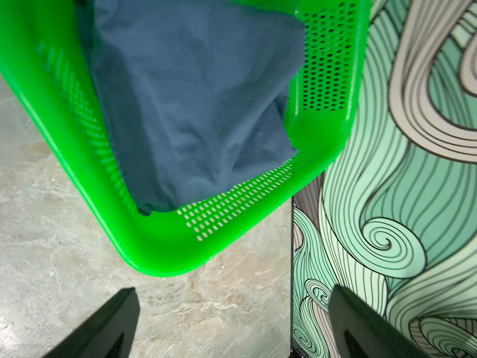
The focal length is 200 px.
> For pointing straight at the green perforated basket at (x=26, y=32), is the needed shift up or down in the camera frame? Answer in a sentence.
In this camera frame, the fingers aim at the green perforated basket once they move up.
> What forward advance puts the fingertips level with the green perforated basket? [millimeters] Answer in a sentence.
The gripper's remaining advance to be level with the green perforated basket is 47 mm.
> Which way to the green perforated basket from the tool tip, left or right? Answer in a sentence.
The side of the gripper that the green perforated basket is on is the left.
> Determine whether the gripper is lined up with the cloth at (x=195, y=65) to a tolerance of 50 mm. Yes or no?
no
